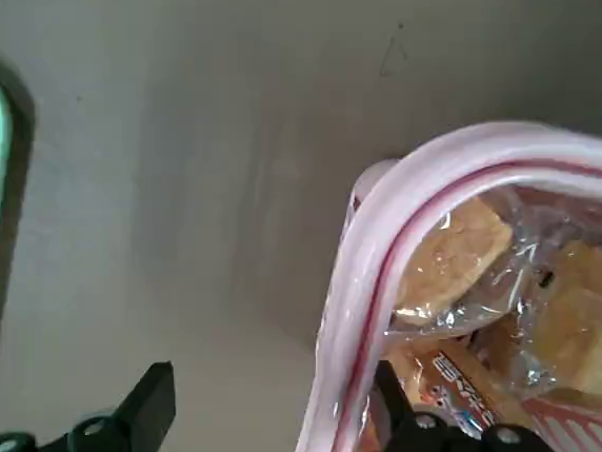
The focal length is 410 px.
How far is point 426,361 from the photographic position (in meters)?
0.200

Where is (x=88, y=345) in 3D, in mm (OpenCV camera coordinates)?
(-151, 85, 286)

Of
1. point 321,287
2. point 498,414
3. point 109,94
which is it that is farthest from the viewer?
point 321,287

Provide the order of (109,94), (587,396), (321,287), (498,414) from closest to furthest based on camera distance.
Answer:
(498,414) < (587,396) < (109,94) < (321,287)

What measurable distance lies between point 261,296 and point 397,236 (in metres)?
0.178

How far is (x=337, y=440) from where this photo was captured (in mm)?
134

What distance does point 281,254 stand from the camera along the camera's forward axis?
27.4cm

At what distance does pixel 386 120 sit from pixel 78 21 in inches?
7.53

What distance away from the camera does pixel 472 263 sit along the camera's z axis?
0.648 ft

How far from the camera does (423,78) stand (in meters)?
0.248

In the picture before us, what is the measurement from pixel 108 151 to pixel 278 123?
108 millimetres

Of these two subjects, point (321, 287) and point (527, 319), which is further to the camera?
point (321, 287)

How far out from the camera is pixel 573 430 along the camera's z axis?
22.0 cm

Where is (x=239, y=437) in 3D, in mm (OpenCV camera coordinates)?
(-47, 163, 310)

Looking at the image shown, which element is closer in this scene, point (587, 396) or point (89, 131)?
point (587, 396)

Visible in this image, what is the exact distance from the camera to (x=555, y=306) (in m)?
0.220

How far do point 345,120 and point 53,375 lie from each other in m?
0.274

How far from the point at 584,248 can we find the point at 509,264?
3.7 cm

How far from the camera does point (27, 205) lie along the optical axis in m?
0.260

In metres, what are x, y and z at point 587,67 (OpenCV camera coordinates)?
(0.175, -0.096, 0.249)

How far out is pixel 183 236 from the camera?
0.881ft

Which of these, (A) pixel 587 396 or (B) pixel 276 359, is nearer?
(A) pixel 587 396

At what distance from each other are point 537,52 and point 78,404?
0.392 meters
